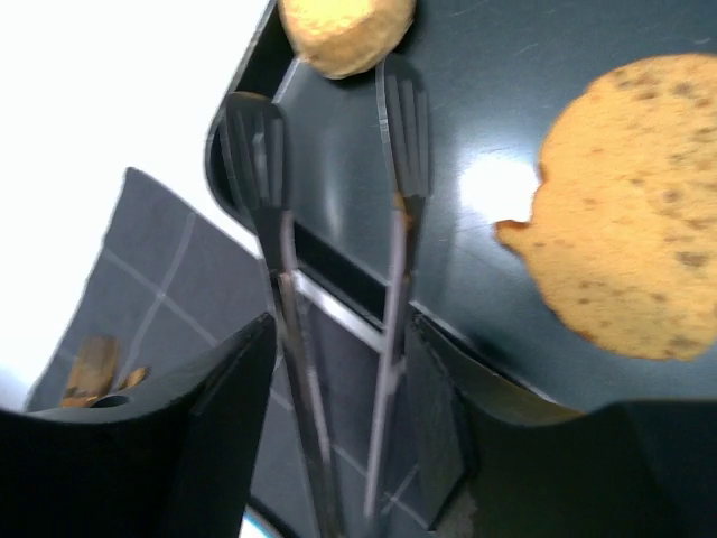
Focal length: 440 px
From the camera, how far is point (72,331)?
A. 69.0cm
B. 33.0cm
B
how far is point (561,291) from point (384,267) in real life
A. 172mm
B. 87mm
B
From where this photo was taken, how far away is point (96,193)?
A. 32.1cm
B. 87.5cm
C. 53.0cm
A
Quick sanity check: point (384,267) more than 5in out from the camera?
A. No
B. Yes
B
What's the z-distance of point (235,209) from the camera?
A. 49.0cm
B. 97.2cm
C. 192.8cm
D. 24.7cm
D
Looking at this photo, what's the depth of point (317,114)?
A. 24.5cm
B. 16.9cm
A
